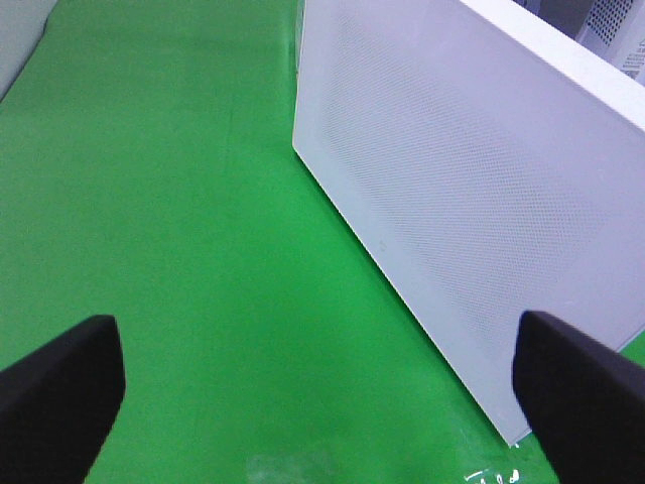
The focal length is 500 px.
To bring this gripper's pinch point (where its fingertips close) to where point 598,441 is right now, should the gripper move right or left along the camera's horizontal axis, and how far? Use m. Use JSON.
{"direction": "right", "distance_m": 0.050}

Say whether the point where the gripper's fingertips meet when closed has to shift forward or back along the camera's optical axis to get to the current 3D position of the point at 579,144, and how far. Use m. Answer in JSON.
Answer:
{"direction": "forward", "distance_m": 0.089}

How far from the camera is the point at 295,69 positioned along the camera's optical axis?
2.159 feet

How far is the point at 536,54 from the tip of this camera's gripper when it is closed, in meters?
0.167

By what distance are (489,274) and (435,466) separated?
142mm

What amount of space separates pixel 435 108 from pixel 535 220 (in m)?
0.086

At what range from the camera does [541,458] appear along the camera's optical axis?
1.132 ft

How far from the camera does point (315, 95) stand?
16.96 inches

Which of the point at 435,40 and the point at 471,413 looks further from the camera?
the point at 471,413

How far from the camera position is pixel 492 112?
24.8 centimetres

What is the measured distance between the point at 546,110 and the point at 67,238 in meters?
0.400

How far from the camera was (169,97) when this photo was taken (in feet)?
1.955

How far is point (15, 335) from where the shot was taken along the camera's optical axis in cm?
37.9

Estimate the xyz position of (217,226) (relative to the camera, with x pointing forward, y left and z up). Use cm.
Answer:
(46.6, 9.7, -0.6)

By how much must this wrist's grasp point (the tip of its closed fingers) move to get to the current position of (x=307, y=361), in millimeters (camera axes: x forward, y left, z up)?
(260, 10, -76)

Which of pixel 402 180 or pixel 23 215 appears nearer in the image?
pixel 402 180

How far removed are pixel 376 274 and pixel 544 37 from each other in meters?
0.257

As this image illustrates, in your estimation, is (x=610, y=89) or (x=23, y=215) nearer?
(x=610, y=89)

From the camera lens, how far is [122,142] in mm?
536

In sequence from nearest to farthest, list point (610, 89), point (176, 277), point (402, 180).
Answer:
point (610, 89) → point (402, 180) → point (176, 277)

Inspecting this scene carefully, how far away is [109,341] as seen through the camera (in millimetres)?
112

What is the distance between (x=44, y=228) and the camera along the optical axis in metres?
0.450

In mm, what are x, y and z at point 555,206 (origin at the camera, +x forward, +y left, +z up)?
(231, -108, 6)

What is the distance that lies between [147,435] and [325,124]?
0.273 metres

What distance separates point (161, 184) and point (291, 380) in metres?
0.244

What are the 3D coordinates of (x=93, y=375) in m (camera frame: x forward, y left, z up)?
(0.105, 0.048, -0.033)

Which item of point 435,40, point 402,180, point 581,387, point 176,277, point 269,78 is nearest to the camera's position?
point 581,387
